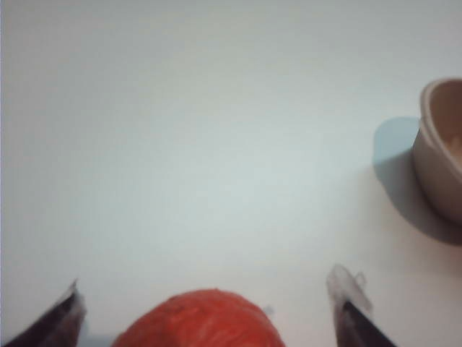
How much farther forward along the gripper's pointing direction is the orange at 203,321 than the fingertips? Reply in plain English. Moving straight along its axis, the tool tip reaches the level of the orange at 203,321 after 0.7 centimetres.
Sideways, where's the orange at 203,321 compared to the fingertips? Reply in plain English. Lining my fingers up with the orange at 203,321 takes a sideways move of 0.2 centimetres to the left.
